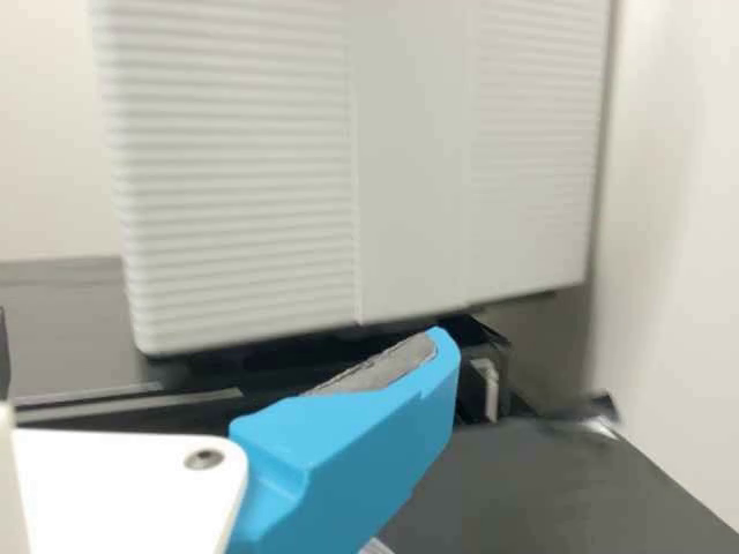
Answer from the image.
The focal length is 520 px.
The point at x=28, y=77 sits 90.5 centimetres from the camera.
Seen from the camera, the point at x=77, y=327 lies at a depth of 49.7 centimetres.
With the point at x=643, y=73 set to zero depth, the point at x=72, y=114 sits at 57.7 centimetres.
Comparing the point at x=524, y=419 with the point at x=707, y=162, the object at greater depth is the point at x=707, y=162.
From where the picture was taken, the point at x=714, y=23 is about 31.0 centimetres away.
